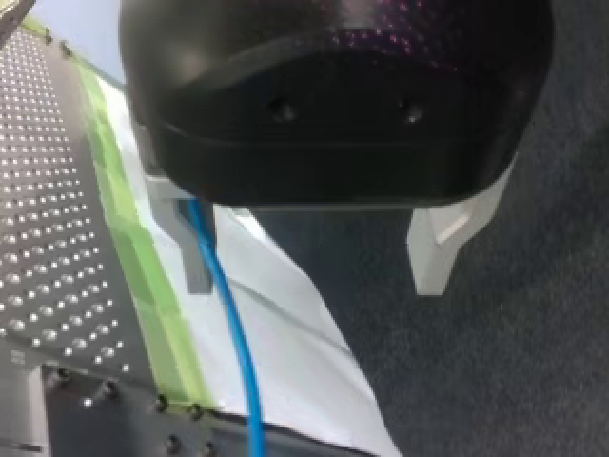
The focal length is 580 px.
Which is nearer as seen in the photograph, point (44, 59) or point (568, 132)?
point (568, 132)

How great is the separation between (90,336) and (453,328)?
0.435 metres

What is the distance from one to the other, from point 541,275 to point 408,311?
17.1 centimetres

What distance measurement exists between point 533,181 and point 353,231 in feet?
0.894

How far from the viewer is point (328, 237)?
88.5 cm

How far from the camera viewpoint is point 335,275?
0.848 m

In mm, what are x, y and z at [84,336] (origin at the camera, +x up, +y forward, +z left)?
(-66, 348, 135)

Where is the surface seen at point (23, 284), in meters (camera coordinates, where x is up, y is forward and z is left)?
(-0.034, 0.342, 0.170)

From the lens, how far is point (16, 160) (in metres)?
0.455

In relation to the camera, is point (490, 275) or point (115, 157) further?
point (490, 275)

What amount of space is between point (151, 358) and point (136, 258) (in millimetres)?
123

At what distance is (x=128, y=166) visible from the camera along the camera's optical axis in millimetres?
637

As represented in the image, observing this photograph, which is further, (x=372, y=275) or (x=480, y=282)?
(x=372, y=275)

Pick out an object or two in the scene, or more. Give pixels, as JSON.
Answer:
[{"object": "cable", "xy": [231, 315]}]

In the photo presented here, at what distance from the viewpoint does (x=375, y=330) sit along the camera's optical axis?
0.749m

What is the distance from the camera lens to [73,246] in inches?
16.43

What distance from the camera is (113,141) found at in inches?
26.01

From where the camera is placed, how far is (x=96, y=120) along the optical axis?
2.214 ft
